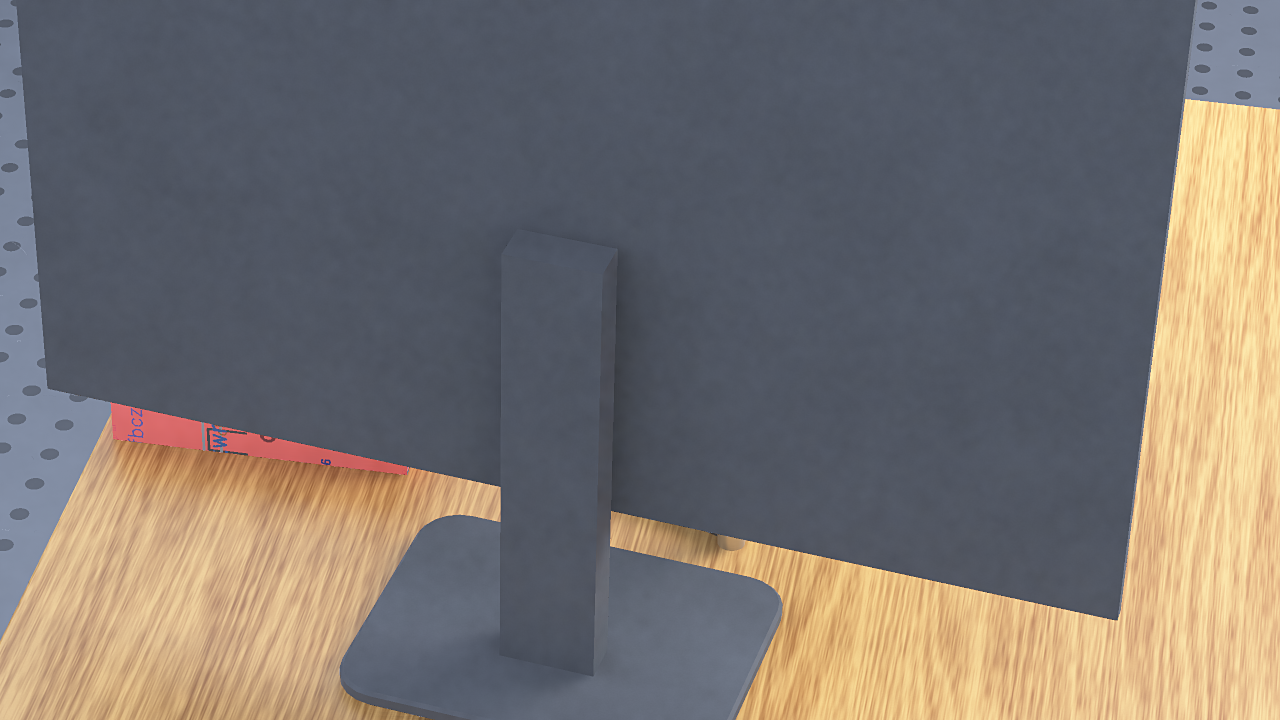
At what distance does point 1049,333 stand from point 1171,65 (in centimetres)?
17.3

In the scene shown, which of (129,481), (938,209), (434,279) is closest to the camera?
(938,209)

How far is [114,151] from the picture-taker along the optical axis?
2.055 meters

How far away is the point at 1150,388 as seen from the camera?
2.375 meters

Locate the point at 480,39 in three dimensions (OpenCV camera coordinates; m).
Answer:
(-0.081, -0.162, 1.940)

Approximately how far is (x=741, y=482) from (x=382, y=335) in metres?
0.210

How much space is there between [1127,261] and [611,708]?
40.8 centimetres

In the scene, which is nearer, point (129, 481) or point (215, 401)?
point (215, 401)

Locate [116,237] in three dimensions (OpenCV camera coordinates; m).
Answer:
(-0.285, -0.067, 2.088)

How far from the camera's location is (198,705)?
2.110m

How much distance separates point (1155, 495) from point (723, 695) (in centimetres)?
33.1

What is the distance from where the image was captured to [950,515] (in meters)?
2.017

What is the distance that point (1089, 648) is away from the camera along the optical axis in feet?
7.115

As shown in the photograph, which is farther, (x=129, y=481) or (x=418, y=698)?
(x=129, y=481)

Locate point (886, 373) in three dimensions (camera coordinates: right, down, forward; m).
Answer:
(0.127, 0.007, 1.978)

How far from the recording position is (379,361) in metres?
2.079

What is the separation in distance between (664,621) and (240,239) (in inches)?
12.93

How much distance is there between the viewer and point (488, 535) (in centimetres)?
222.3

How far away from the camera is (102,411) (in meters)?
3.446

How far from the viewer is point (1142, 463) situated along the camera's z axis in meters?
2.312

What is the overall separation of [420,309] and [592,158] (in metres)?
0.150

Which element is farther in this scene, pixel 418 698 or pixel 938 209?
pixel 418 698

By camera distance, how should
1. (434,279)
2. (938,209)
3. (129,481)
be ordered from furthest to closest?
(129,481) → (434,279) → (938,209)
